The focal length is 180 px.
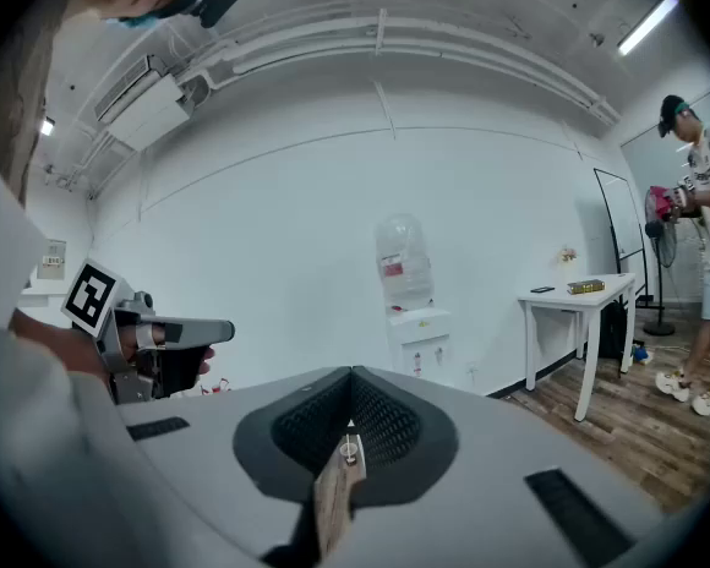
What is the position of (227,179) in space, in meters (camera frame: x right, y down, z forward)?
(-1.037, -0.838, 1.189)

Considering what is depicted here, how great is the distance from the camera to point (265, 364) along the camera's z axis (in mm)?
1154

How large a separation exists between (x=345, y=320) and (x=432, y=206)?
952 mm

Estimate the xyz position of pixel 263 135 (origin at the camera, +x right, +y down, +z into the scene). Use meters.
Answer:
(-0.763, -1.231, 1.182)

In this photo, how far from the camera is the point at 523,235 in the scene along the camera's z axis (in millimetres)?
1106

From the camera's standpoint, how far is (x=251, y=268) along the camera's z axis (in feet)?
3.824

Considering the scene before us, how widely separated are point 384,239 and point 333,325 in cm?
61.1

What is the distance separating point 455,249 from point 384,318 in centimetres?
66.0

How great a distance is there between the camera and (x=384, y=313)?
1.137 meters

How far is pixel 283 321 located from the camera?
3.787 ft

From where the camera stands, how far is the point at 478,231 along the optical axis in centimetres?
112.0

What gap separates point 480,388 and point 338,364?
3.433 ft

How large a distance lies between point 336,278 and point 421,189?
84.7 cm

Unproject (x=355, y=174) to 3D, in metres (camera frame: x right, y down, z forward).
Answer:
(0.004, -0.757, 1.157)

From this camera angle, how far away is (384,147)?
115.5cm

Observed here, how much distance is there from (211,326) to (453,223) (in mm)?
1344

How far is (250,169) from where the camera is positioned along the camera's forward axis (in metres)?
1.184

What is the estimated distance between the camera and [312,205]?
3.809 feet
